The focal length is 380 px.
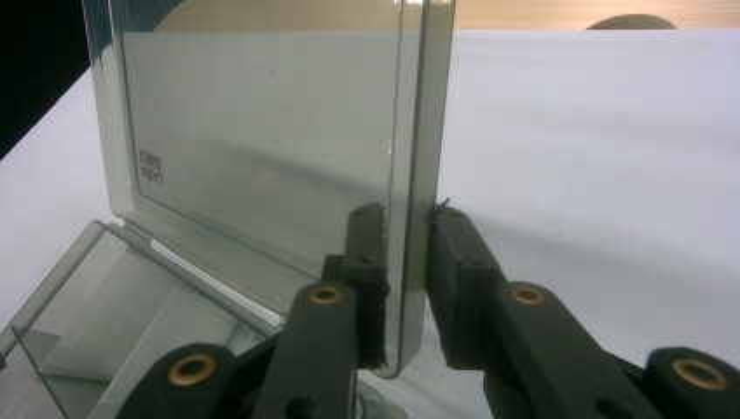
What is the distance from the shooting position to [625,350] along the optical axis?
124mm

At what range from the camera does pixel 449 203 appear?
0.17 metres

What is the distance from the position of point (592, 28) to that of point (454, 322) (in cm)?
22.4

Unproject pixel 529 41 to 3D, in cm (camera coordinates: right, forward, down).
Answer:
(8.8, 20.8, -9.3)

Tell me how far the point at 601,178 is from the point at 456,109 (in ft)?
0.26

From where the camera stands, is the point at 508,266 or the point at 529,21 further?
the point at 529,21

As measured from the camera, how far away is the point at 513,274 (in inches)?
5.86

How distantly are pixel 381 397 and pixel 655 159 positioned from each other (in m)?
0.14

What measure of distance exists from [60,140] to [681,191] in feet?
1.60

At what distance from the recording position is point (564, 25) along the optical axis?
0.750 feet

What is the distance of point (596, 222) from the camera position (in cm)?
14.6

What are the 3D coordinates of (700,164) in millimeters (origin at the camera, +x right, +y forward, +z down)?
(125, 142, -17)

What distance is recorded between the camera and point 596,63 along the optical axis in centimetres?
18.4

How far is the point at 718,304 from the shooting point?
0.12 m

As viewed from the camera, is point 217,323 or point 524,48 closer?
point 217,323

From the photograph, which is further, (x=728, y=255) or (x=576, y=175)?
(x=576, y=175)

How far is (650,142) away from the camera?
0.15 metres
